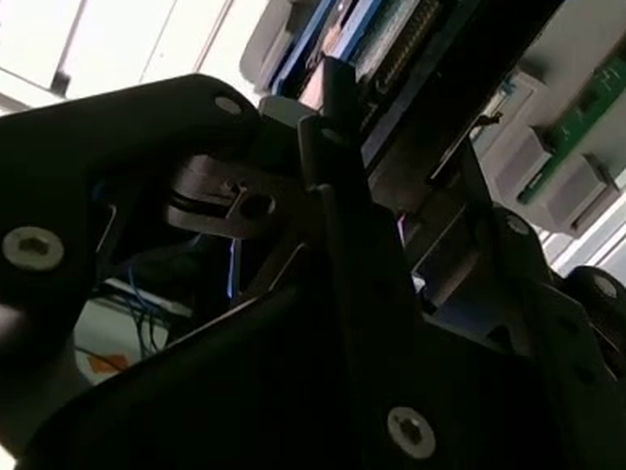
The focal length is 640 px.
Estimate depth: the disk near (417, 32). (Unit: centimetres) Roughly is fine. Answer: 13 centimetres.
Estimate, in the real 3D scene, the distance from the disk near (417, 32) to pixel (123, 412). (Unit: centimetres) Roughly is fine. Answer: 10 centimetres.
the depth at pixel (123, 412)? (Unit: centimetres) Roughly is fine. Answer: 6 centimetres.
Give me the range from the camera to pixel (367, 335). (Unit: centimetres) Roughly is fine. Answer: 8 centimetres.
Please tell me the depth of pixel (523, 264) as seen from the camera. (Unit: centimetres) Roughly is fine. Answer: 11 centimetres.
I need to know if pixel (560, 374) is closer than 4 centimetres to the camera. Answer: No.
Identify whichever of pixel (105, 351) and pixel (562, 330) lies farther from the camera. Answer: Pixel (105, 351).
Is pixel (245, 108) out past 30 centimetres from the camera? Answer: No.
